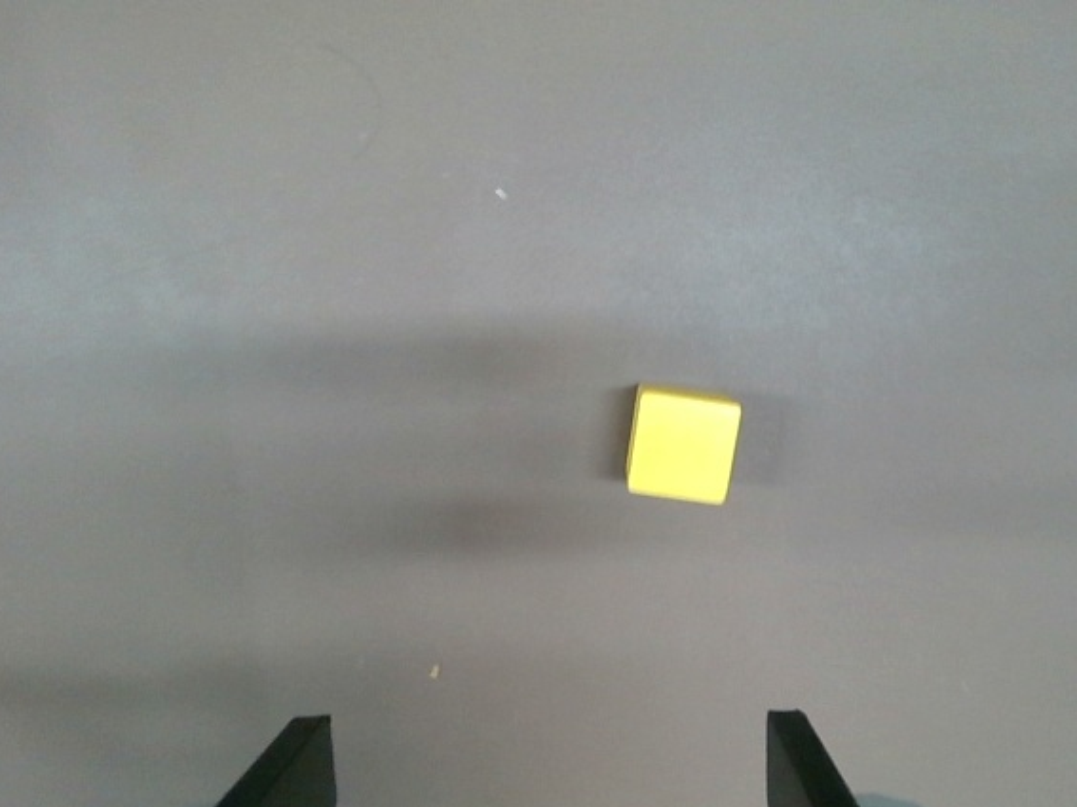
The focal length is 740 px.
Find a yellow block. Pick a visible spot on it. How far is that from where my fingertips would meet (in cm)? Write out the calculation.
Where the fingertips would meet: at (550, 726), depth ≈ 16.4 cm
Yellow block: at (684, 431), depth ≈ 35.9 cm
Forward = object depth - fingertip depth = 35.9 - 16.4 = 19.5 cm
Right of the fingertips ≈ 5.2 cm
Down from the fingertips ≈ -7.3 cm
Straight-line distance = √(forward² + right² + down²) = √(19.5² + 5.2² + (-7.3)²) = 21.5 cm
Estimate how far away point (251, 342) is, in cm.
40.6
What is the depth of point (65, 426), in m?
0.419
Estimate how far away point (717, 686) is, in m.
0.437
